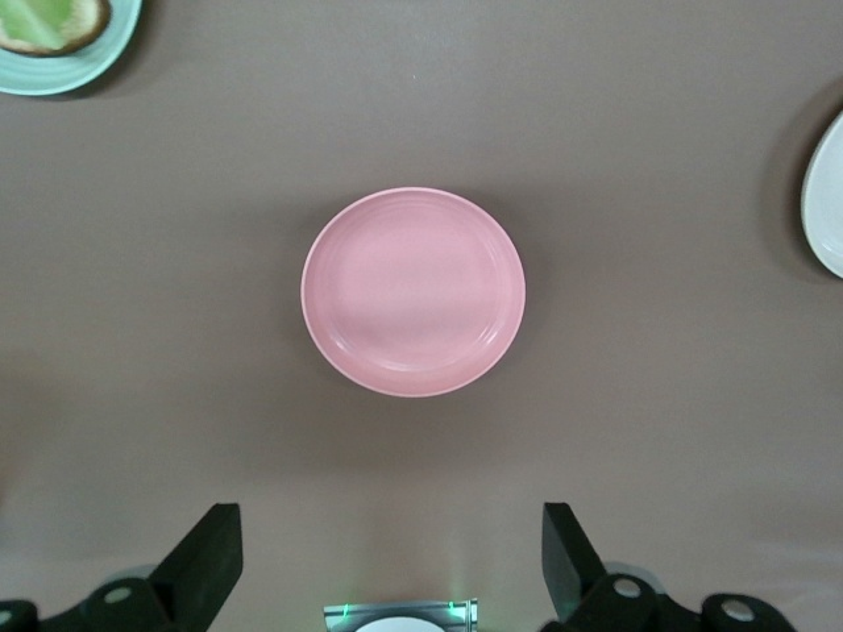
From the fingertips, how far forward (along the gripper axis) is the pink plate at x=414, y=275?
1. 2.953 meters
2. 0.313 meters
3. 1.397 meters
4. 0.661 meters
2. 0.313 meters
What is the forward (approach-axis) distance from the jaw tips to the blue plate at x=24, y=75?
1. 0.239 meters
2. 0.160 meters
1. 0.239 meters
From the gripper's perspective, how far above or below its aim is the blue plate at x=24, y=75?
1. up 0.228 meters
2. down 0.228 meters
1. up 0.228 meters
Could you tell me how far to the left or right the blue plate at x=24, y=75 is from the fingers?
1. right 0.292 meters
2. left 0.292 meters
2. left 0.292 meters
